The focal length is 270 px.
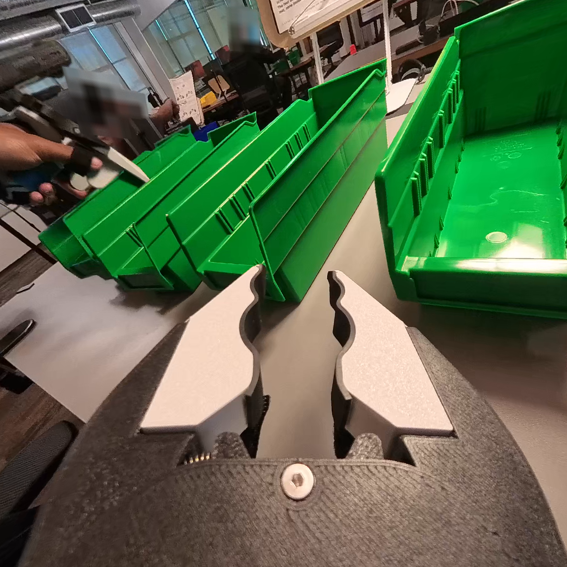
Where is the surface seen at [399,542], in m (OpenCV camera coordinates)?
(0.019, 0.042, 0.041)

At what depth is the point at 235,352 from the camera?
83mm

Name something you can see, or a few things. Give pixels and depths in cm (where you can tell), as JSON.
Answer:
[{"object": "table", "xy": [325, 339]}, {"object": "wide bin", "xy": [507, 195], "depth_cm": 22.1}]

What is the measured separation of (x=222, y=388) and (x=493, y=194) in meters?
0.274

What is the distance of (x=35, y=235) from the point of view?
15.566 ft

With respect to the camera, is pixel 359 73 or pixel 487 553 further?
pixel 359 73

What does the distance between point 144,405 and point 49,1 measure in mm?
7220

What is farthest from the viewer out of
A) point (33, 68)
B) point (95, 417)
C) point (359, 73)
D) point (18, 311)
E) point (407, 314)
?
point (18, 311)

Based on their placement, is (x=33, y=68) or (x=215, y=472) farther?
(x=33, y=68)

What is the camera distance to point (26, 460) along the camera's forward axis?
1.289ft

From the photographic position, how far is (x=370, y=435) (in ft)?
0.192

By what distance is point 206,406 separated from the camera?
0.067 m

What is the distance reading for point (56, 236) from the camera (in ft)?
1.351

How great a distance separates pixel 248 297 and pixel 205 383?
0.138ft

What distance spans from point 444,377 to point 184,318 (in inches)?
10.95

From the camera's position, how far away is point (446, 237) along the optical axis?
0.717ft

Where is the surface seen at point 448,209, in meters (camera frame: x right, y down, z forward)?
(0.151, -0.066, 0.241)

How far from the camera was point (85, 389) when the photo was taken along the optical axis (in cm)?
29.1
